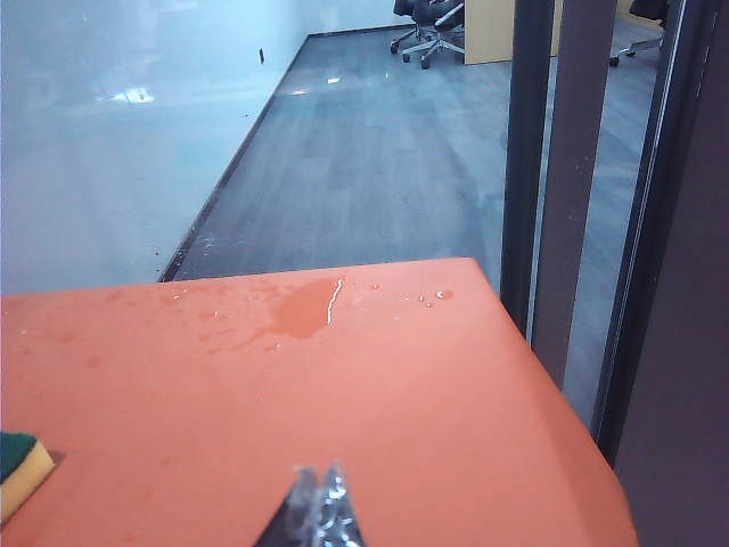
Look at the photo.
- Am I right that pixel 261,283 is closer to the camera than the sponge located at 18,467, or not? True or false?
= false
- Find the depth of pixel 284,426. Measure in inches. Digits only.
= 13.4
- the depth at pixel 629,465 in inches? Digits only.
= 24.4
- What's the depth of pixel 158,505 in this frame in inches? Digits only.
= 11.8
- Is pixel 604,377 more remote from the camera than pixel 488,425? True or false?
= true
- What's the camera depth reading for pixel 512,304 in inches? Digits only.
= 24.5
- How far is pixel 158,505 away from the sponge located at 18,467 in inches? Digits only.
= 3.4
